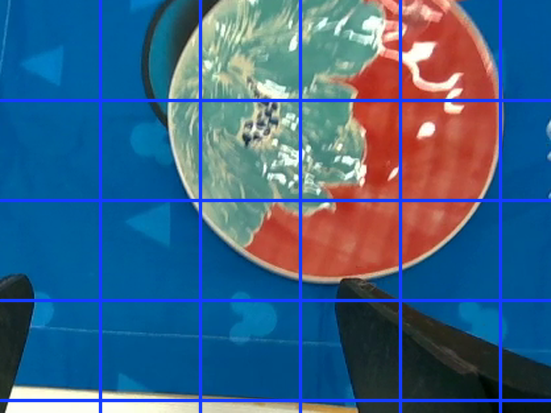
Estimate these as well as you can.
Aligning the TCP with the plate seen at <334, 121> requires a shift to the right.
